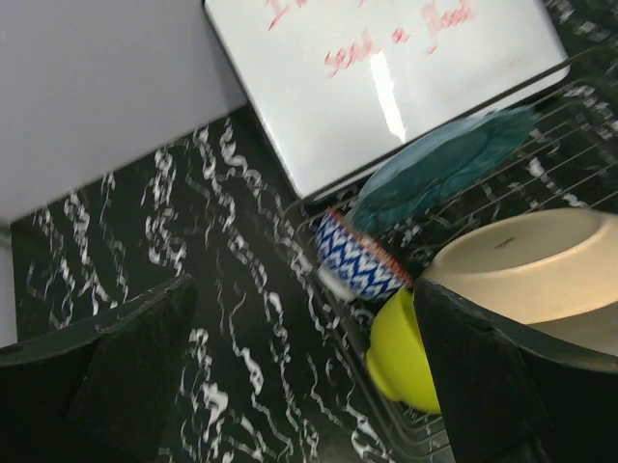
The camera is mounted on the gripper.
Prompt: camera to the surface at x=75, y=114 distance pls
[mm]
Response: 513 millimeters

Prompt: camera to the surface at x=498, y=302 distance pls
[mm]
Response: 258 millimeters

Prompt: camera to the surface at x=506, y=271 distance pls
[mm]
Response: 269 millimeters

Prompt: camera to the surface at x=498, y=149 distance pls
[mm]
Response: 383 millimeters

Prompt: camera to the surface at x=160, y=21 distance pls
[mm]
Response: 469 millimeters

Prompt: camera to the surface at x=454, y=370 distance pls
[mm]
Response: 109 millimeters

